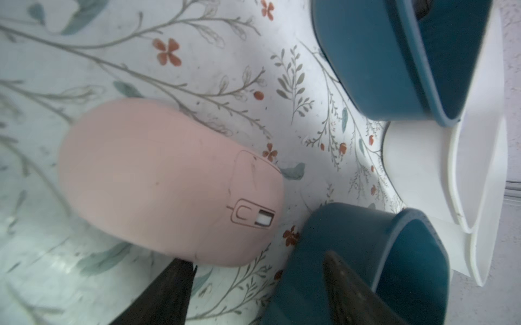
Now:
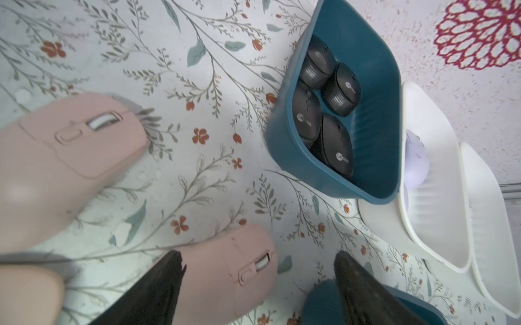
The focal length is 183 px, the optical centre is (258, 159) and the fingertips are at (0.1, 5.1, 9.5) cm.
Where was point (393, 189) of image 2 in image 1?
[458, 113]
